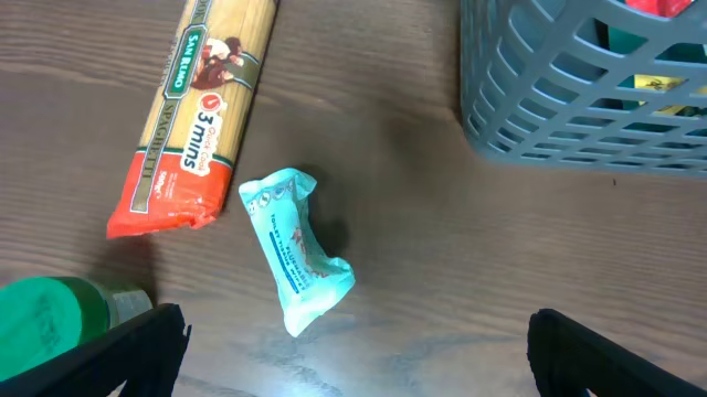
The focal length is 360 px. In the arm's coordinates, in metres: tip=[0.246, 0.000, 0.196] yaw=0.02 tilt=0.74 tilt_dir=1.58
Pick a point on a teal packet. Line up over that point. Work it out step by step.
Teal packet: pixel (315, 280)
Spot straight below the gripper: (351, 310)
Offset right in the picture ~ -0.025 m
Offset up in the picture ~ 0.020 m
Picture right, in the arm's axes = (cos(yaw), sin(yaw)) = (cos(0.02), sin(0.02)) = (1.000, 0.020)
Picture up, in the arm's axes = (-sin(yaw), cos(yaw)) = (-0.020, 1.000)
Move = offset right * picture right + offset up * picture up = -0.025 * (1.000, 0.020) + 0.020 * (-0.020, 1.000) = (-0.025, 0.019) m
Goal = tip + move = (0.246, 0.000) + (-0.025, 0.019) = (0.221, 0.019) m
Length of the move = sqrt((-0.025)**2 + 0.019**2) = 0.031 m
Lined up before moving (within 0.02 m)? 0.031 >= 0.02, so no
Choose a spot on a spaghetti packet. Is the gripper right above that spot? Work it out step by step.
Spaghetti packet: pixel (178, 180)
Spot straight below the gripper: (351, 310)
Offset right in the picture ~ -0.142 m
Offset up in the picture ~ 0.101 m
Picture right, in the arm's axes = (cos(yaw), sin(yaw)) = (cos(0.02), sin(0.02)) = (1.000, 0.020)
Picture up, in the arm's axes = (-sin(yaw), cos(yaw)) = (-0.020, 1.000)
Move = offset right * picture right + offset up * picture up = -0.142 * (1.000, 0.020) + 0.101 * (-0.020, 1.000) = (-0.144, 0.098) m
Goal = tip + move = (0.246, 0.000) + (-0.144, 0.098) = (0.102, 0.098) m
Length of the move = sqrt((-0.144)**2 + 0.098**2) = 0.174 m
Lined up (within 0.02 m)? 0.174 >= 0.02, so no
